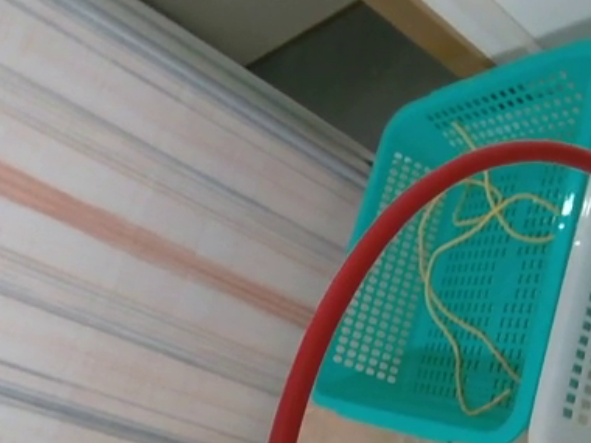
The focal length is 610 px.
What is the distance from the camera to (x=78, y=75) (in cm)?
74.2

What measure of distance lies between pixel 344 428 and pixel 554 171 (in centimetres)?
36.6

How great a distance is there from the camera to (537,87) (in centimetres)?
59.5

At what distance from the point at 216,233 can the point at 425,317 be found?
306 millimetres

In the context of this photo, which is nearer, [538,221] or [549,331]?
[549,331]

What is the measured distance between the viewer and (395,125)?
713mm

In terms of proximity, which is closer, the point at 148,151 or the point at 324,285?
the point at 148,151

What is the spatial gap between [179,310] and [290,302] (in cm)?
17.1

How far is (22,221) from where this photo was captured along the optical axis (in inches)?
27.42

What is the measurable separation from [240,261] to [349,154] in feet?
0.761

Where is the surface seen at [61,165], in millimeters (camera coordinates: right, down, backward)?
(-280, -67, -725)

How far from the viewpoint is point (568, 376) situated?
41.9cm

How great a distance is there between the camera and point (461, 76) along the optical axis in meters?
0.829

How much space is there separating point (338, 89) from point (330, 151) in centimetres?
209.2

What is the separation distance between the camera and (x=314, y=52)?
3.346m

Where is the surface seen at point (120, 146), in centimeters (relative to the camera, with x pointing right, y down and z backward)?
(-21.9, -9.3, -76.6)

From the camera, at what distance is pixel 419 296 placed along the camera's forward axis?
694mm

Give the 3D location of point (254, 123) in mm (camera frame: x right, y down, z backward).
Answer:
(-59, -136, -872)

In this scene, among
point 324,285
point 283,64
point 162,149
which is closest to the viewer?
point 162,149

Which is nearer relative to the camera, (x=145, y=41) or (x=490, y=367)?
(x=490, y=367)

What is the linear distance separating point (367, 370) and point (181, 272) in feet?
0.941

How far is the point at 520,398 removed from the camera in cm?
43.0

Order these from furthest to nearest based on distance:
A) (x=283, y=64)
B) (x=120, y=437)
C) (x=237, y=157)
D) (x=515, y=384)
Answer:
(x=283, y=64)
(x=237, y=157)
(x=120, y=437)
(x=515, y=384)
